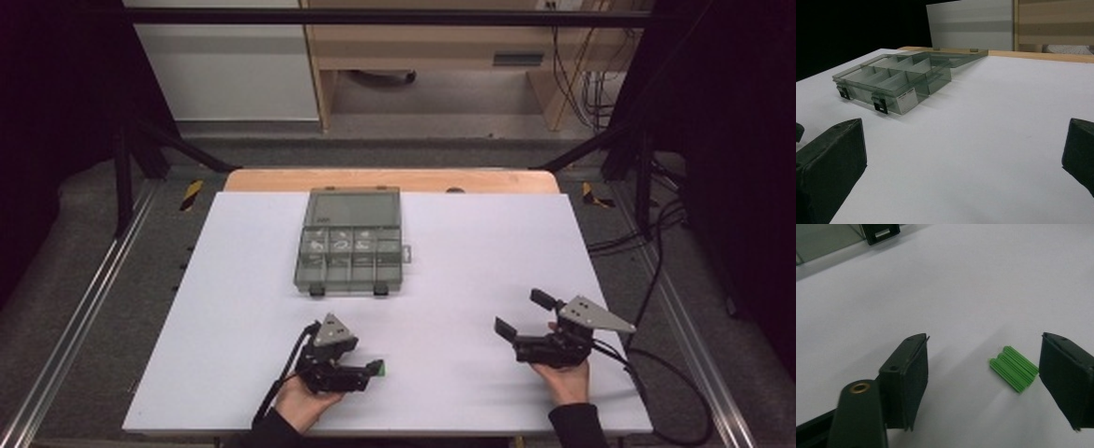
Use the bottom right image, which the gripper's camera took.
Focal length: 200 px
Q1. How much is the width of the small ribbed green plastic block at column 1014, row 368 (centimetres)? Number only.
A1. 2.6

